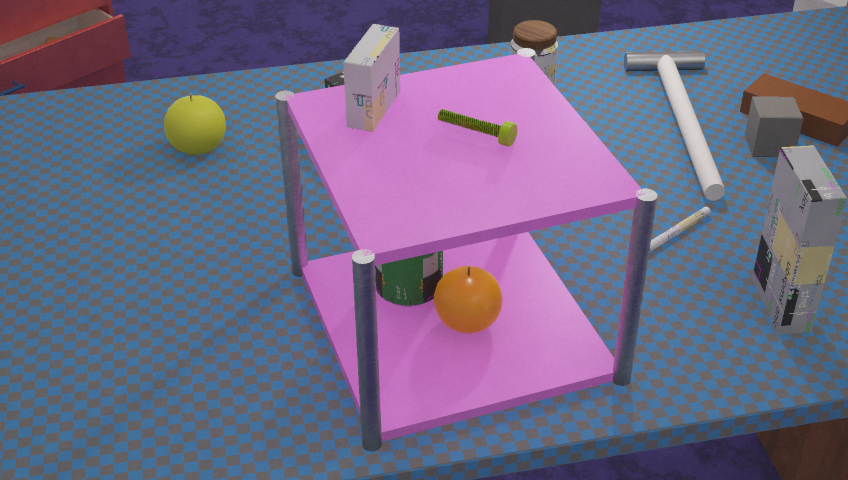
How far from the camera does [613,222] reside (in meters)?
1.400

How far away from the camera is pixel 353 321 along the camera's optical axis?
1245mm

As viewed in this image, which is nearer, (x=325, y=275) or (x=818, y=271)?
(x=818, y=271)

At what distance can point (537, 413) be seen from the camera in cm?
115.7

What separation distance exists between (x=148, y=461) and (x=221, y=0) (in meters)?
3.014

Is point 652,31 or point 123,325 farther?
point 652,31

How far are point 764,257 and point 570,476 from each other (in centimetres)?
113.0

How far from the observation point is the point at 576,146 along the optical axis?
1114mm

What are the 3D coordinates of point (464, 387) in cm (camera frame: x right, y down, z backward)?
(4.0, 14.6, -116.8)

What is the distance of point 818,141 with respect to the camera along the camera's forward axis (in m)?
1.535

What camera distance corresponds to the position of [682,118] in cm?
154.0

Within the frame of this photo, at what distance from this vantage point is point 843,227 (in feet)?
4.561

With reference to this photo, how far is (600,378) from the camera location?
1.182 metres

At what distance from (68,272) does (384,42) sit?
47.4 centimetres

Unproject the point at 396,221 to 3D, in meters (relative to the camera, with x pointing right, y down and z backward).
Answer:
(-0.024, -0.016, -1.023)

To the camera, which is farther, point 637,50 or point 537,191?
point 637,50

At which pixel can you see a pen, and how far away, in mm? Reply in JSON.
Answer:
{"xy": [679, 228], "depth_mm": 1375}

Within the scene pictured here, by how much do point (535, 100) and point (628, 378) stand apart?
293 mm
